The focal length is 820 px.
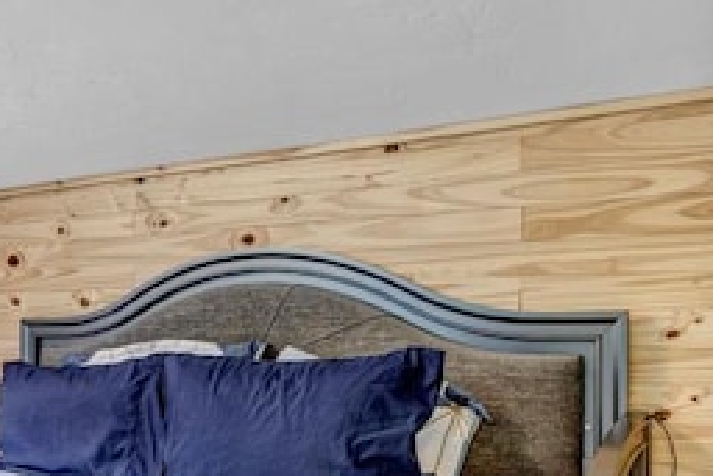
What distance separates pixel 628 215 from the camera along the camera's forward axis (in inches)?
79.5

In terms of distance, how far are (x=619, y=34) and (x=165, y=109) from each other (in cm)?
112

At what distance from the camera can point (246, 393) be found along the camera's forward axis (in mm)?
1736

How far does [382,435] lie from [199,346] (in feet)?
2.54

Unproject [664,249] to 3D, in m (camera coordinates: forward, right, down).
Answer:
(1.99, 0.65, 0.04)

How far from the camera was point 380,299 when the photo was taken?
221 centimetres

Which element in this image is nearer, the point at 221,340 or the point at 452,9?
the point at 452,9

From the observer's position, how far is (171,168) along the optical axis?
2.52 metres

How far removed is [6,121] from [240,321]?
96cm

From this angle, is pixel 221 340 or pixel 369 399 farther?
pixel 221 340

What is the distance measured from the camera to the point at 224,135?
2349 mm

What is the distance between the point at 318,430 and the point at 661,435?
80 centimetres

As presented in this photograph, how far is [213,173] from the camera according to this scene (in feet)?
8.15

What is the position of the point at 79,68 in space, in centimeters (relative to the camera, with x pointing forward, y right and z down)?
(215, -75, -46)

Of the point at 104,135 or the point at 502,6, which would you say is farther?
the point at 104,135

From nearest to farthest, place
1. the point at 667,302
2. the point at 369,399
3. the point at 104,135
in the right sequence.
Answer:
1. the point at 369,399
2. the point at 667,302
3. the point at 104,135

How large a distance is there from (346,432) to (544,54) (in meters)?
0.93

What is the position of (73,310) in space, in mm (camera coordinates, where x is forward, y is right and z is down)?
(2637, -959, 240)

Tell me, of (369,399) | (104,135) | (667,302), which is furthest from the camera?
(104,135)

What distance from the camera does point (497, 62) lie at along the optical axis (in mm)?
1982

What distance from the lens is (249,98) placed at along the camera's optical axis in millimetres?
2195

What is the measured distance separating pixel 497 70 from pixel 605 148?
1.01 feet

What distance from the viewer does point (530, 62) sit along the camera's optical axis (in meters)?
1.97
